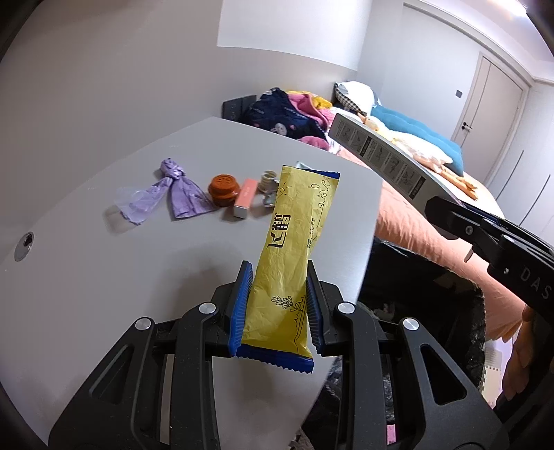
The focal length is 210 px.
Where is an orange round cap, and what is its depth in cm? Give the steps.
Position in the image: (223, 185)
Opposite edges: (217, 175), (231, 205)
Span in the image = sqrt((231 - 217)^2 + (205 - 175)^2) = 33 px
Physical span ≈ 4.7 cm
Distance from the camera = focal length * physical span / span in the image = 210 * 4.7 / 33 = 29.9 cm
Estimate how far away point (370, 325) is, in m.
0.065
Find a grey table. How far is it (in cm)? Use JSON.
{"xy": [104, 277], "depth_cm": 18.2}
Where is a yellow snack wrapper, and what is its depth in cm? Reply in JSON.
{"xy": [294, 242], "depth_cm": 11.7}
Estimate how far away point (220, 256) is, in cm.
23.7
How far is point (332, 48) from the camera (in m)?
1.118
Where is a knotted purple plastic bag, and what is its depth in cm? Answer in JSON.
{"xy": [173, 194], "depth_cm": 28.7}
